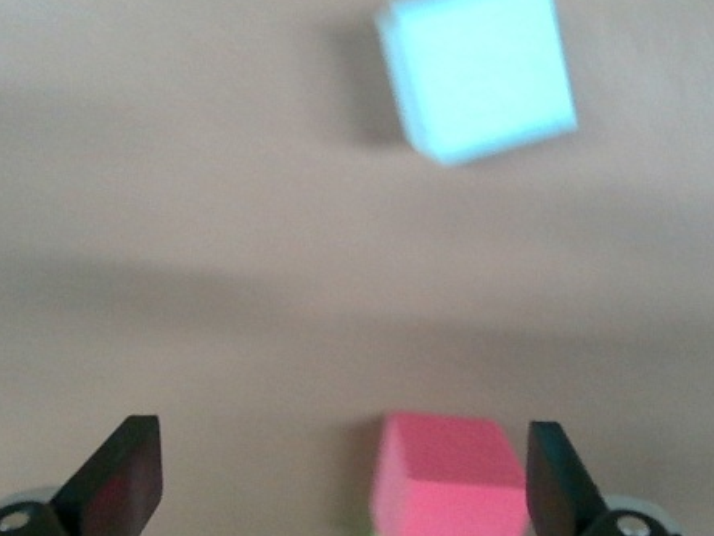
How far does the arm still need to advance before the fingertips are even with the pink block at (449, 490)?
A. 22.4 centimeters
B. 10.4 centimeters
B
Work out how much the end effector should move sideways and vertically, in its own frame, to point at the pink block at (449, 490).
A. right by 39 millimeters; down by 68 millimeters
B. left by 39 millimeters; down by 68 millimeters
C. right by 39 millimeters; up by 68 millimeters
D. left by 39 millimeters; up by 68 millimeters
A
